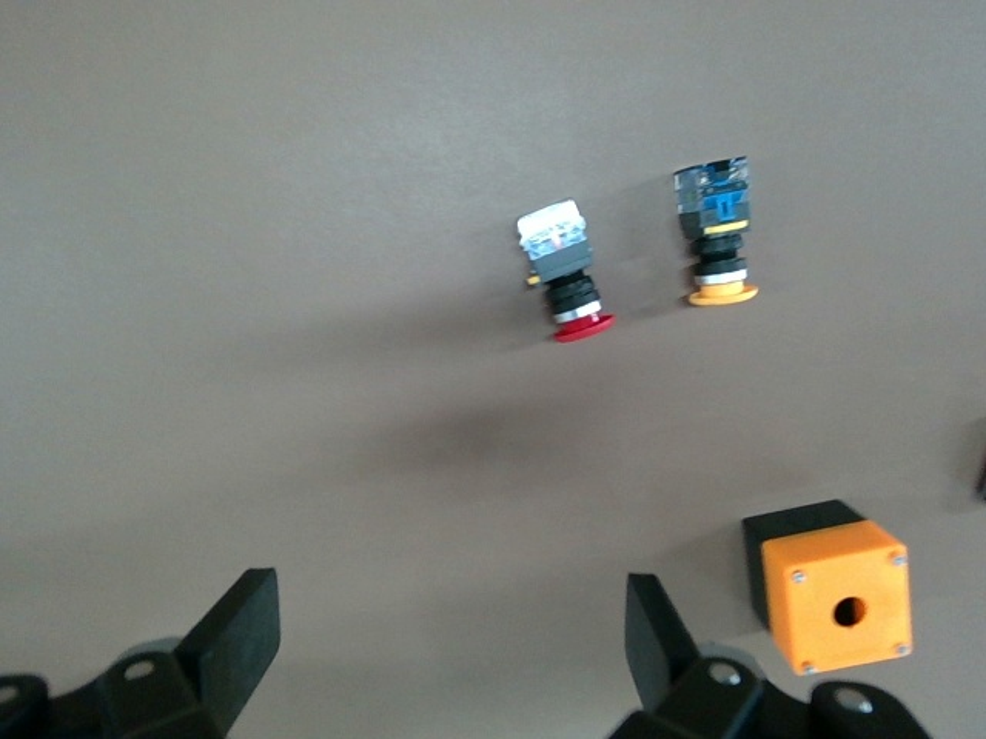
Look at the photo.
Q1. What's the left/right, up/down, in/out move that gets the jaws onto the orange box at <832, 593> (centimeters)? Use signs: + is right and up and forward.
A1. (21.4, -9.5, 17.9)

